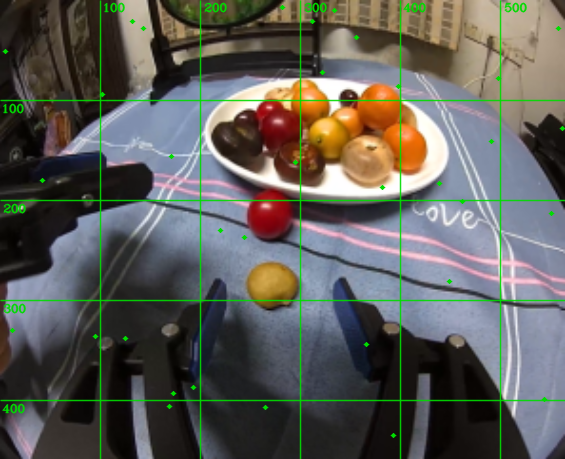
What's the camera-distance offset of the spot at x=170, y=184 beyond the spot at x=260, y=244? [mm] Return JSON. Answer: {"value_mm": 44}
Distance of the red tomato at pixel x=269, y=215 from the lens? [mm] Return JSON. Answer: {"value_mm": 149}
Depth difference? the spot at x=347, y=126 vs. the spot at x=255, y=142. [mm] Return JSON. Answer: {"value_mm": 29}
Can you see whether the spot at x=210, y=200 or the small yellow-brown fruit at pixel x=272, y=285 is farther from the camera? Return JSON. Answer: {"value": "spot at x=210, y=200"}
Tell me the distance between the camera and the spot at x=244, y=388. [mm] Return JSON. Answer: {"value_mm": 104}
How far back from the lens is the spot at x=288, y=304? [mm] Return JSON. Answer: {"value_mm": 134}
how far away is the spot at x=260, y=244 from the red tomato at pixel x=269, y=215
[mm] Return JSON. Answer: {"value_mm": 24}
